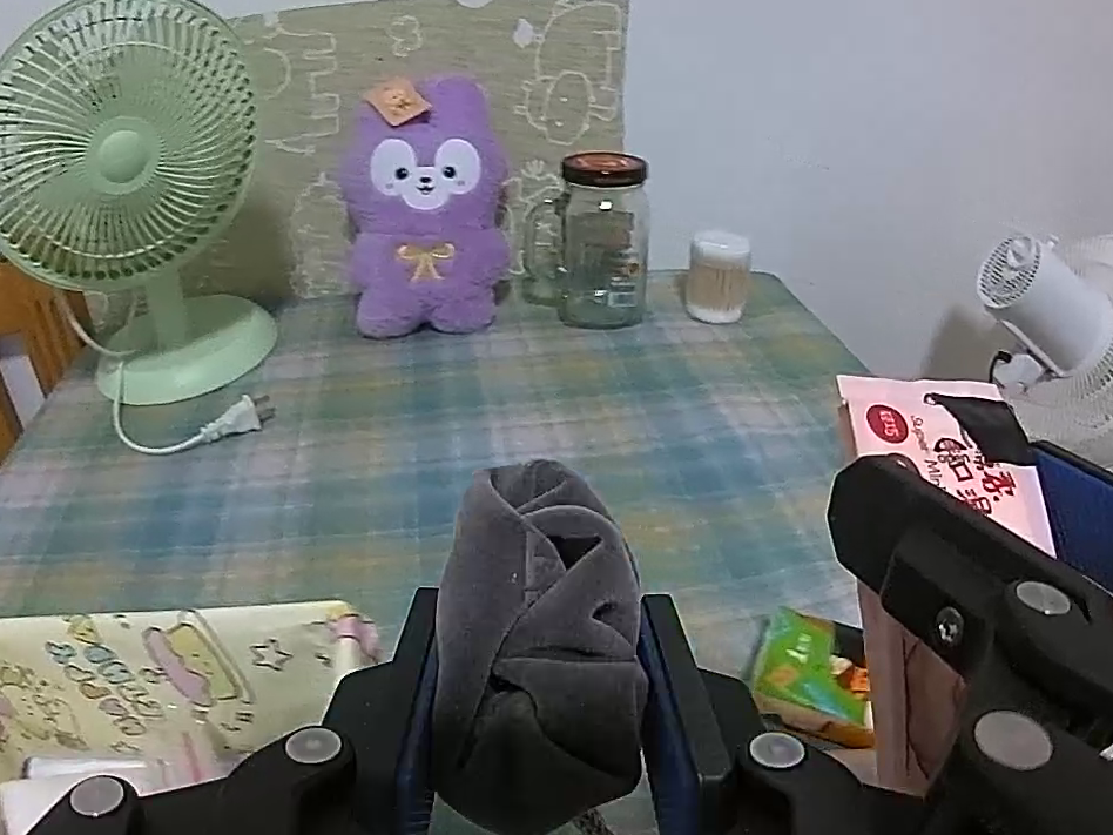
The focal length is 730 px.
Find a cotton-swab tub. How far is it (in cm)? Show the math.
Position in the image: (720, 276)
Endpoints: (710, 324), (725, 232)
Size in pixels = √((725 − 710)² + (324 − 232)²) = 93 px
Real size ≈ 8.3 cm
Depth = focal length × real size / size in pixels = 730 × 8.3 / 93 = 65.2 cm
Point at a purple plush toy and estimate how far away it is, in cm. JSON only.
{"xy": [426, 215], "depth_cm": 56.2}
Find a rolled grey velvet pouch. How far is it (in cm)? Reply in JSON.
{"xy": [541, 638], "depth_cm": 9.8}
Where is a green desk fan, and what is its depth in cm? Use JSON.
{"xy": [119, 168], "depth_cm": 38.7}
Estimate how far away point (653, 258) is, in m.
0.72
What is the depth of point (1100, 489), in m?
0.10
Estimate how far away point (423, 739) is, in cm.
8.6
